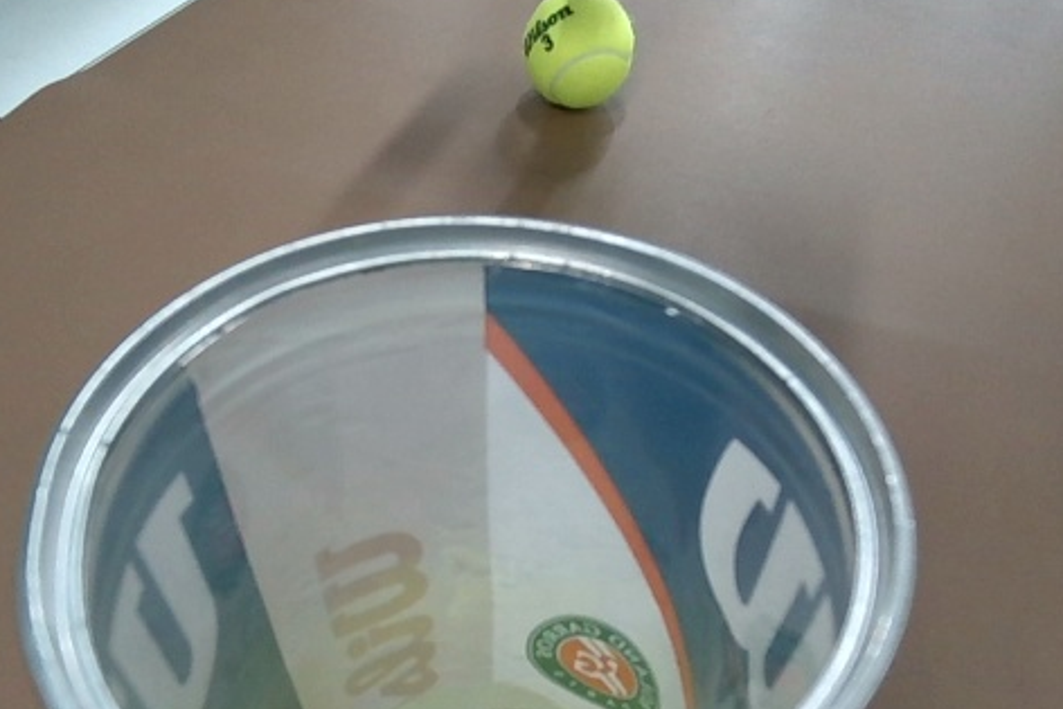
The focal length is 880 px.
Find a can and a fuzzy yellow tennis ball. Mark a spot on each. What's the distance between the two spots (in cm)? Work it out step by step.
Can: pixel (467, 588), depth ≈ 18.2 cm
Fuzzy yellow tennis ball: pixel (582, 30), depth ≈ 49.9 cm
Offset across the image ≈ 28.4 cm
Depth offset = 49.9 - 18.2 = 31.7 cm
Total distance = √(offset across the image² + depth offset²) = √(28.4² + 31.7²) = 42.6 cm
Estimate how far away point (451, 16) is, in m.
0.618
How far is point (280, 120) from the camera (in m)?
0.513
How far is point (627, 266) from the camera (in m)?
0.138
